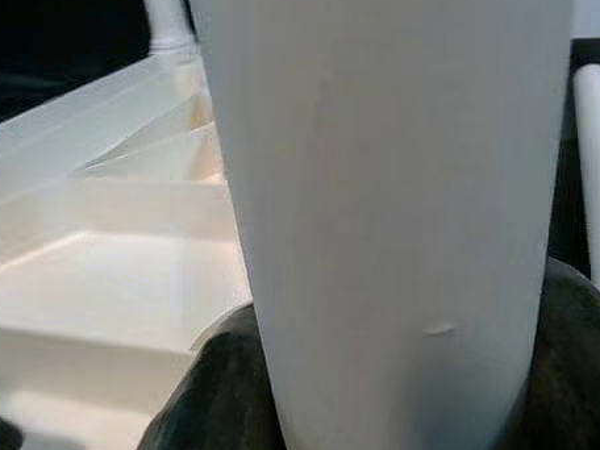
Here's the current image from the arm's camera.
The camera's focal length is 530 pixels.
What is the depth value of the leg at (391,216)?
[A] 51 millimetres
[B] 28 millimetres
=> A
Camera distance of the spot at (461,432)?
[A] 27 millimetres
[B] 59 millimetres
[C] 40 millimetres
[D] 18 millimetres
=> B
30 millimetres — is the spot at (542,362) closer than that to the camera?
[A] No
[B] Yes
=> A
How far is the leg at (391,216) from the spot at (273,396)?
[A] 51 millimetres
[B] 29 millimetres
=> B
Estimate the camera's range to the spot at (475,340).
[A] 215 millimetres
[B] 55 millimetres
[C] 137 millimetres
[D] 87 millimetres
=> B
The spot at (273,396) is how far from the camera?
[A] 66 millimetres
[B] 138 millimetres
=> A
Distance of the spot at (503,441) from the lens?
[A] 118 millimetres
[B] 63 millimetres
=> B
